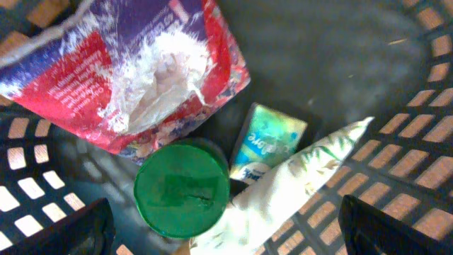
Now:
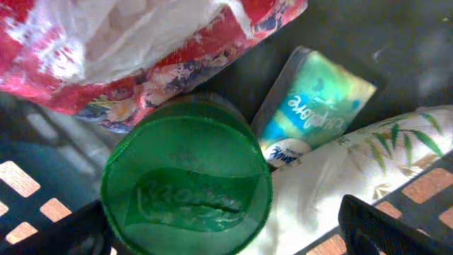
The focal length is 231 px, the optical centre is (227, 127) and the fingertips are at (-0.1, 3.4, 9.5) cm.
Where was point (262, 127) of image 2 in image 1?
[235, 156]
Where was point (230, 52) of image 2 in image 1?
[206, 111]
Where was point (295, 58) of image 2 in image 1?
[251, 110]
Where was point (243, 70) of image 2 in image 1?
[221, 120]
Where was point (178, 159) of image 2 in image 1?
[174, 169]
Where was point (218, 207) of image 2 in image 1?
[198, 196]
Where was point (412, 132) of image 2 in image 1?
[320, 147]
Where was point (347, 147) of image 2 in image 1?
[287, 163]
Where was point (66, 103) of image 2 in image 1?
[115, 145]
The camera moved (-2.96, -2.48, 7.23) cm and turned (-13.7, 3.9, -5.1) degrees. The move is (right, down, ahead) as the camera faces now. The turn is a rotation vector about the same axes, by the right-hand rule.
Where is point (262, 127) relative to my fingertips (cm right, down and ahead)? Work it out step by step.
Match in image 1: (235, 156)
Lens distortion: small
With the camera's turn undone = (235, 156) rotated by (13.7, -3.9, 5.1) degrees = (219, 100)
Parallax in x = 219 - 262 = -43 px
Pixels from centre = 219 - 227 = -8 px
Depth = (focal length × move right - pixels from centre × move ahead) / parallax = (231 × (-2.96) - (-8) × 7.23) / (-43) = (-683.76 - (-57.84)) / (-43) = -625.92 / (-43) = 14.6 cm
Right of the camera = (x - centre x) × depth / focal length = (262 - 227) × 14.6 / 231 = 2.2 cm
Down from the camera = (y - centre y) × depth / focal length = (127 - 127) × 14.6 / 231 = 0.0 cm
From the fingertips = (right, down, depth) - fingertips = (2.2, 0.0, 14.6) - (-0.1, 3.4, 9.5) = (2.3, -3.4, 5.1) cm
If I closed now, would that point be between the fingertips? no
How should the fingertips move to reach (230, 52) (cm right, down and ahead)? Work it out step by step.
Match in image 1: (206, 111)
Lens distortion: small
With the camera's turn undone = (206, 111) rotated by (13.7, -3.9, 5.1) degrees = (193, 50)
Parallax in x = 193 - 230 = -37 px
Pixels from centre = 193 - 227 = -34 px
Depth = (focal length × move right - pixels from centre × move ahead) / parallax = (231 × (-2.96) - (-34) × 7.23) / (-37) = (-683.76 - (-245.82)) / (-37) = -437.94 / (-37) = 11.8 cm
Right of the camera = (x - centre x) × depth / focal length = (230 - 227) × 11.8 / 231 = 0.2 cm
Down from the camera = (y - centre y) × depth / focal length = (52 - 127) × 11.8 / 231 = -3.8 cm
From the fingertips = (right, down, depth) - fingertips = (0.2, -3.8, 11.8) - (-0.1, 3.4, 9.5) = (0.3, -7.2, 2.3) cm
If I closed now, would that point be between the fingertips? no
